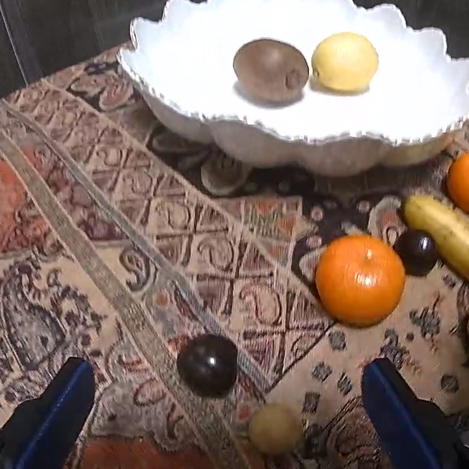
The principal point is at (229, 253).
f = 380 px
### What is the 3D position of the yellow lemon relative to the camera, given as x, y, z in centimetres with axes x right, y down, z forward?
(9.6, -16.3, 27.3)

### Relative to the camera, where is the brown kiwi? Axes are x right, y down, z forward; units are centimetres.
(3.2, -14.2, 26.1)

